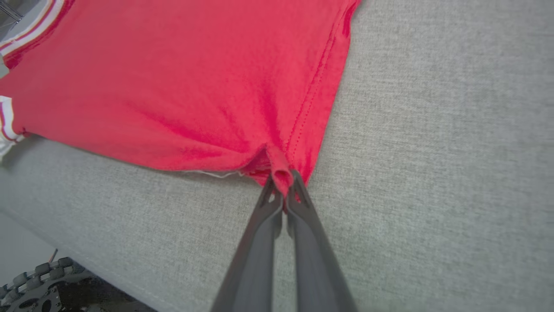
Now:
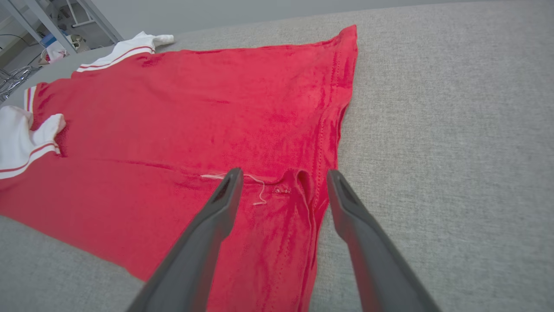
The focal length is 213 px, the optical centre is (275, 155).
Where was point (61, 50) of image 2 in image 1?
out of view
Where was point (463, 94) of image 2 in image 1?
out of view
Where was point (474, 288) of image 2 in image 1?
[484, 50]
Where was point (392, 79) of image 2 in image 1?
out of view
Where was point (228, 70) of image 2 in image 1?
out of view
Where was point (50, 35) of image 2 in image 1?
out of view
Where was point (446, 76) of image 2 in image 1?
out of view
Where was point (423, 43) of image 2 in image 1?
out of view
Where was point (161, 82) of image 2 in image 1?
out of view
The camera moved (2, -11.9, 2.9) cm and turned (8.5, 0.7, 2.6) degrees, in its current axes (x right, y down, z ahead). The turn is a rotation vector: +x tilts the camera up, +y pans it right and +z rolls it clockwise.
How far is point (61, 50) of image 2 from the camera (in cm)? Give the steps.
In image 1: out of view, so can't triangulate
Estimated depth ≈ 119.9 cm
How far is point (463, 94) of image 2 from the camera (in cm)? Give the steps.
In image 1: out of view, so can't triangulate
Estimated depth ≈ 15.9 cm
